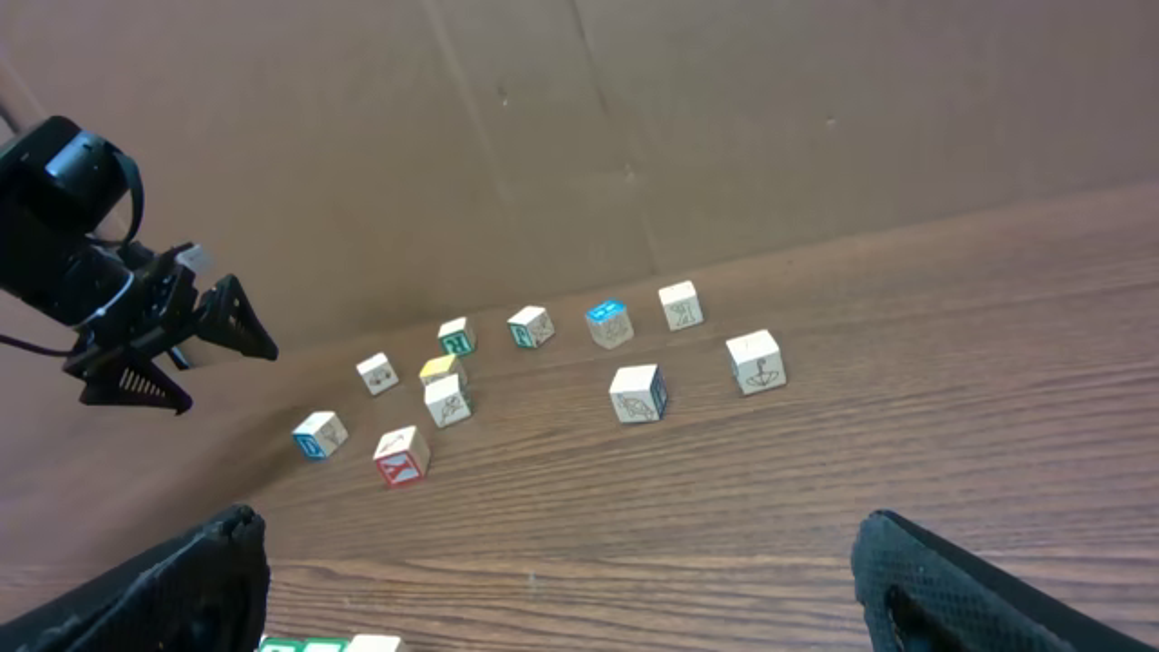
The true width of the pale block at (754,352) is 3.5 cm.
